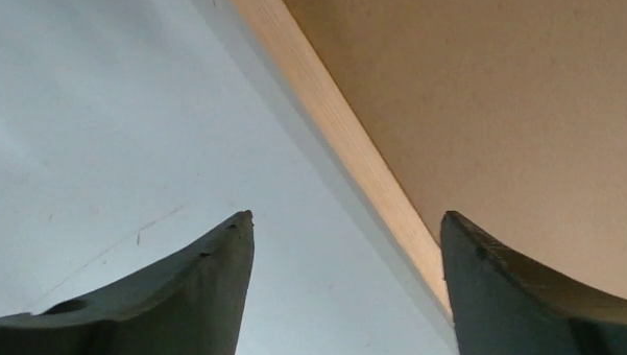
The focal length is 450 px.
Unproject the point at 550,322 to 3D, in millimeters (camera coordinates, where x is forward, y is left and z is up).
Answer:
(66, -36, -22)

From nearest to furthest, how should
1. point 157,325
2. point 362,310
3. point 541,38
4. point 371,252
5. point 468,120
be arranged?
point 157,325, point 541,38, point 468,120, point 371,252, point 362,310

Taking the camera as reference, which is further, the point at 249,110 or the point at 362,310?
the point at 362,310

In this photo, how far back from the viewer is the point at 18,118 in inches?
7.40

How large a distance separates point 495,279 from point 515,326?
13mm

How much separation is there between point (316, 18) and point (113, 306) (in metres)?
0.132

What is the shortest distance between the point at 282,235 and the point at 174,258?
0.406 ft

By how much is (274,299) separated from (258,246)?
38 millimetres

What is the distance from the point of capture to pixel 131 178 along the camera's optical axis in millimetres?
205

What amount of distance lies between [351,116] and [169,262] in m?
0.112

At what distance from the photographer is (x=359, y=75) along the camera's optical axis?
18.6cm

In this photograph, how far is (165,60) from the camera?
180mm

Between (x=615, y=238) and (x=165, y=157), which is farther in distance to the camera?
(x=615, y=238)

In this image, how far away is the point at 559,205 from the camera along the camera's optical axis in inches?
8.94

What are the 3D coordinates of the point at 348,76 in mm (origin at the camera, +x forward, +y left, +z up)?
(187, -15, 42)

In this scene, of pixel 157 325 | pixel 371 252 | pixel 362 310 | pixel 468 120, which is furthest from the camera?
pixel 362 310

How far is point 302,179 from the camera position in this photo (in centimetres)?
21.2

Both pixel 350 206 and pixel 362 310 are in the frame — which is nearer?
pixel 350 206

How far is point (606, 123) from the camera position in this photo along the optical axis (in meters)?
0.202

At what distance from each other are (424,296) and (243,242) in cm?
15.6

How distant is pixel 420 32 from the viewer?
18.0 centimetres

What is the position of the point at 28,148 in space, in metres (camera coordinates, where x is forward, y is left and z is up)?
(0.195, 0.117, 0.012)

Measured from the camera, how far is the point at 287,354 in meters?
0.273
